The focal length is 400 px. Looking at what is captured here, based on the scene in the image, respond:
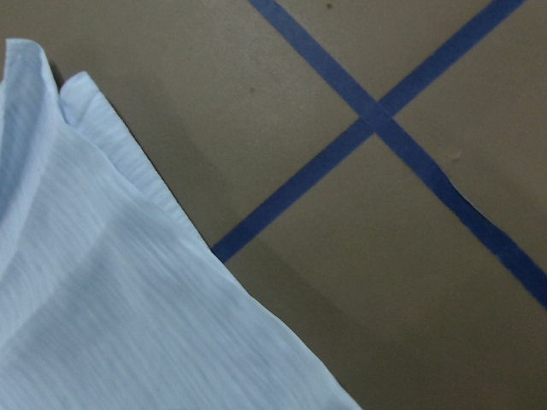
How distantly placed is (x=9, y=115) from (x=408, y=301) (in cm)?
22.6

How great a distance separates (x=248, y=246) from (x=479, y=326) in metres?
0.105

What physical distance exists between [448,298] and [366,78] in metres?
0.106

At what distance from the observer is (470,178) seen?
0.171m

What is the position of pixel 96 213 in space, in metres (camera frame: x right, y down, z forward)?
(-0.089, 0.005, 0.196)

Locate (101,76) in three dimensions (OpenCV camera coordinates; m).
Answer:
(-0.095, -0.070, 0.217)

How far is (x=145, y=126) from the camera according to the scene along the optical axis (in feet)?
0.683

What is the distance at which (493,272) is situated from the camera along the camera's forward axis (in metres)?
0.165

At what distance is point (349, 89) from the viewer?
0.187 m

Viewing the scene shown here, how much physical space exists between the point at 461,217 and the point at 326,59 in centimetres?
9.6

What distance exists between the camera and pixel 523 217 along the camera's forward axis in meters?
0.165

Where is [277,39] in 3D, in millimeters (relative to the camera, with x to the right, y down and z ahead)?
(1, -82, 198)

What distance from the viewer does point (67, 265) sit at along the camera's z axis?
0.650ft

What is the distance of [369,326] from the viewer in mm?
173

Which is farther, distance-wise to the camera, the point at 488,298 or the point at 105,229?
the point at 105,229

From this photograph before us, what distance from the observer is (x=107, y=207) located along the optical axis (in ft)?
0.639

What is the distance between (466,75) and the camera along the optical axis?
0.578 feet

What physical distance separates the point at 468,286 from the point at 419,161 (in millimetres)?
57

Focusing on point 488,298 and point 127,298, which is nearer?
point 488,298

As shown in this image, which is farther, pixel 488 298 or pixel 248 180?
pixel 248 180

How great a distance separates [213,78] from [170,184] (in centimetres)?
5.9
